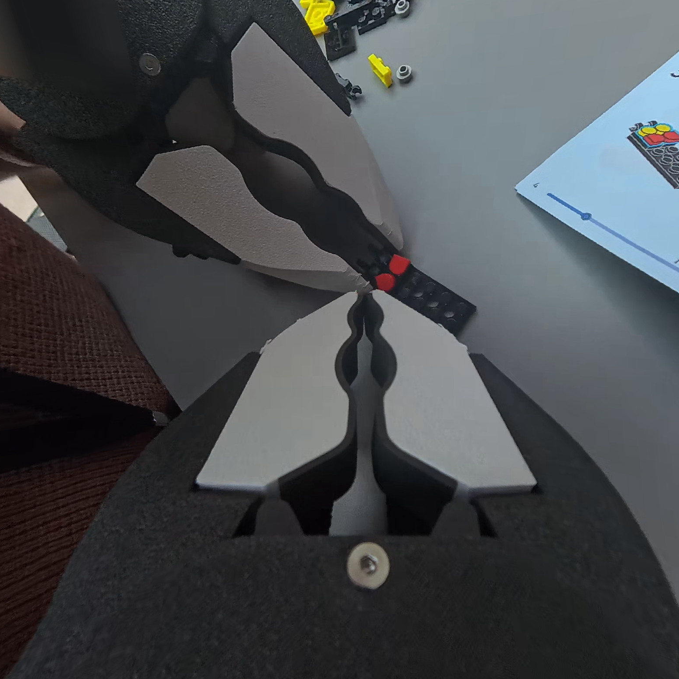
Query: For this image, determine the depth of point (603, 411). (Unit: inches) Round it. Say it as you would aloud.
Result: five inches
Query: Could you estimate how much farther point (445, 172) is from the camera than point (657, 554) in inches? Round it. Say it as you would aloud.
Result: two inches
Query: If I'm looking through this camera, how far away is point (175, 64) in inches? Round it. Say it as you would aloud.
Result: four inches
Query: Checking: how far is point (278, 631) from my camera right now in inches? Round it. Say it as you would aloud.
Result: two inches
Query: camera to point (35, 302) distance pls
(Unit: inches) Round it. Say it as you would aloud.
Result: seven inches
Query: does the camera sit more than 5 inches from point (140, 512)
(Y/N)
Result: N
